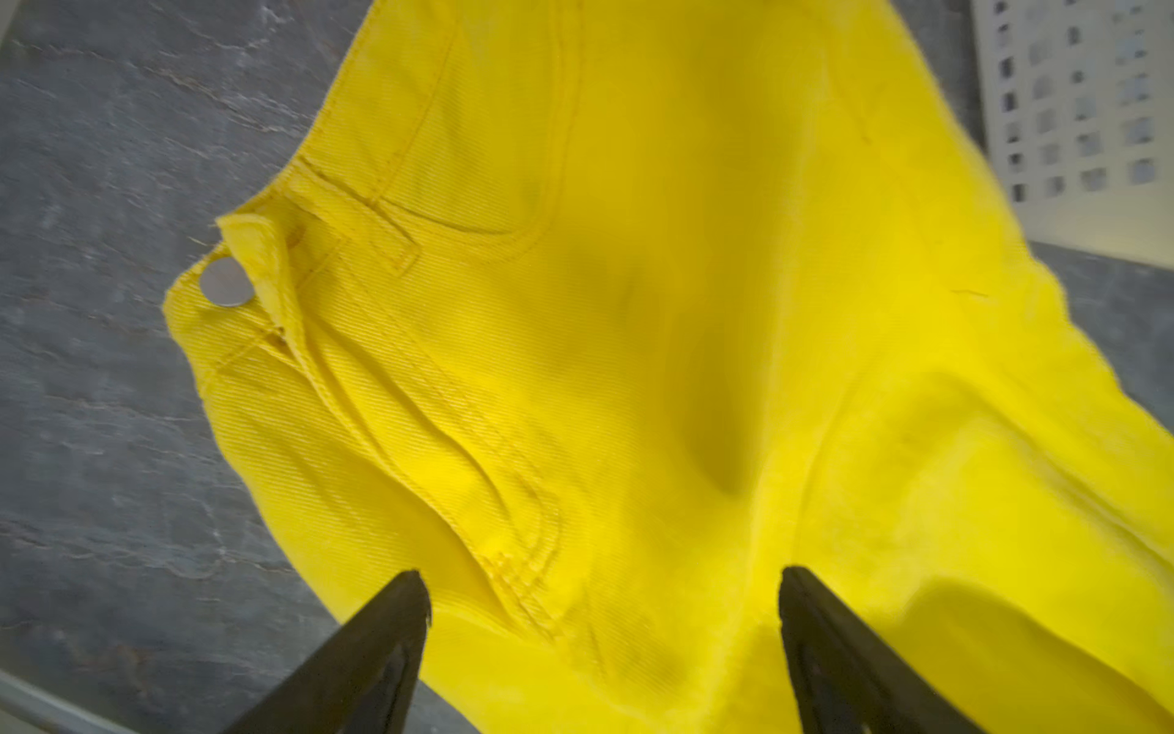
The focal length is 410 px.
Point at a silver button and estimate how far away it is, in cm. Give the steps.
Pixel: (226, 286)
Edge pixels: (204, 295), (246, 273)
Size in pixels = √((246 - 204)² + (295 - 273)²) = 47 px
Real size ≈ 1.5 cm
Distance = focal length · real size / size in pixels = 410 · 1.5 / 47 = 13.1 cm
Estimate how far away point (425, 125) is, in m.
0.151
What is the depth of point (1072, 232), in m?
0.148
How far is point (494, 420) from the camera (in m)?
0.159
